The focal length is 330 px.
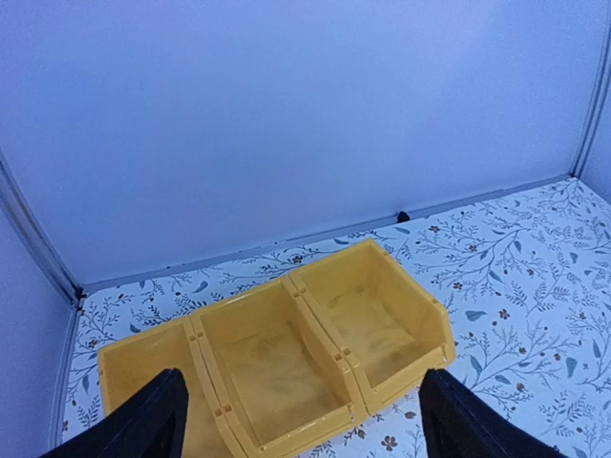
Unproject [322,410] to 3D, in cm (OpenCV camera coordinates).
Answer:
(2.1, 20.0, 31.1)

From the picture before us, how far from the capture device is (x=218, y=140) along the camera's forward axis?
417mm

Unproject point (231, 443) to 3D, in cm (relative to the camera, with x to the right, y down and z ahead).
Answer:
(-6.2, 19.0, 23.5)

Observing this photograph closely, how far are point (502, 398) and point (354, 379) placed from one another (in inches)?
7.61

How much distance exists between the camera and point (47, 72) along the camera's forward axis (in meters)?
0.289

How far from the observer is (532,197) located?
22.54 inches

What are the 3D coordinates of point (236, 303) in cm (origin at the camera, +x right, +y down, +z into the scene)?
(-7.3, 8.8, 34.7)

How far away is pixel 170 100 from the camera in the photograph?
0.367 m

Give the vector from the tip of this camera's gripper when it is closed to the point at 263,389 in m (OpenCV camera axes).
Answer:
(-0.045, 0.135, 0.241)

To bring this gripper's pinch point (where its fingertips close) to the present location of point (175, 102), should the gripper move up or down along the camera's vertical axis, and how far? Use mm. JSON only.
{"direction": "up", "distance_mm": 206}

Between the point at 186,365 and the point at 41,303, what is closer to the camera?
the point at 186,365

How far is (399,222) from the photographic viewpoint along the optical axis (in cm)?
56.1

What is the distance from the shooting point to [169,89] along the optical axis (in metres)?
0.357

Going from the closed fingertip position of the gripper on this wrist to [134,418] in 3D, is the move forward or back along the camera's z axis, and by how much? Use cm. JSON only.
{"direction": "back", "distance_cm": 3.1}

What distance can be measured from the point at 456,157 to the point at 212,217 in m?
0.436

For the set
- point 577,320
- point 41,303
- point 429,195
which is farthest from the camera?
point 429,195

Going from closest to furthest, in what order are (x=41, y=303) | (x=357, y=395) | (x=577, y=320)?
1. (x=357, y=395)
2. (x=577, y=320)
3. (x=41, y=303)

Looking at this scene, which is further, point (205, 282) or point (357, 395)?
point (205, 282)

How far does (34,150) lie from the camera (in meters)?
0.340

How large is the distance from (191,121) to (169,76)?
6.7 cm

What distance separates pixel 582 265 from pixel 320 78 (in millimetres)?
531

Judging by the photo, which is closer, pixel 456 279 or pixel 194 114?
pixel 194 114

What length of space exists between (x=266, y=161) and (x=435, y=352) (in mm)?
331

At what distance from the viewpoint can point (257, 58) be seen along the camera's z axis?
14.30 inches

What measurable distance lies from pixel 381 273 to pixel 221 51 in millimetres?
337

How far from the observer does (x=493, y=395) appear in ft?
0.972

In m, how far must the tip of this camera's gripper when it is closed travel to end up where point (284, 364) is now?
0.288
